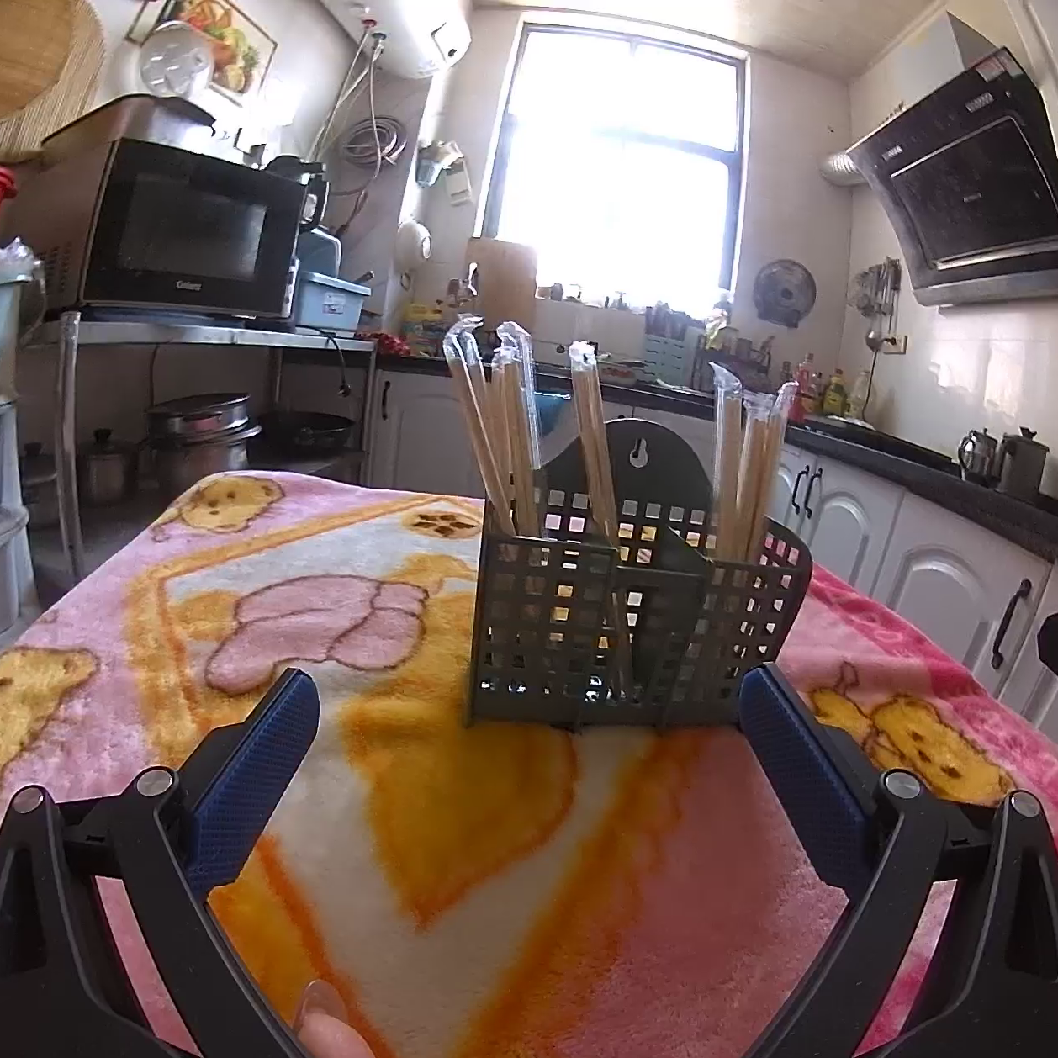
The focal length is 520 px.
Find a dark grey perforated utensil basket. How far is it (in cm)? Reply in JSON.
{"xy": [701, 621], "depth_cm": 25.3}
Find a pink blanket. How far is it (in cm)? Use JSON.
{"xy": [599, 909], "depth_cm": 15.9}
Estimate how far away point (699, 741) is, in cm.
26.6
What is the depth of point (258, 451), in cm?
126.8
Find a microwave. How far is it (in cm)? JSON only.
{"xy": [136, 225], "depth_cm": 48.4}
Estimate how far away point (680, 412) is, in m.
1.543
